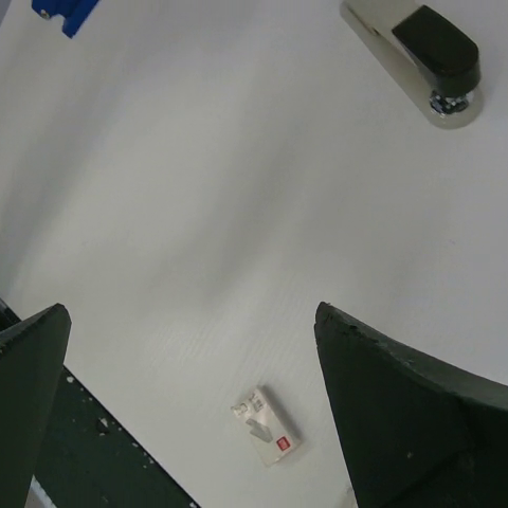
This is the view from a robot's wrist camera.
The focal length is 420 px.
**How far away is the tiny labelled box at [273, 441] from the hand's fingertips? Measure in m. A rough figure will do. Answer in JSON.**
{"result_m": 0.22}

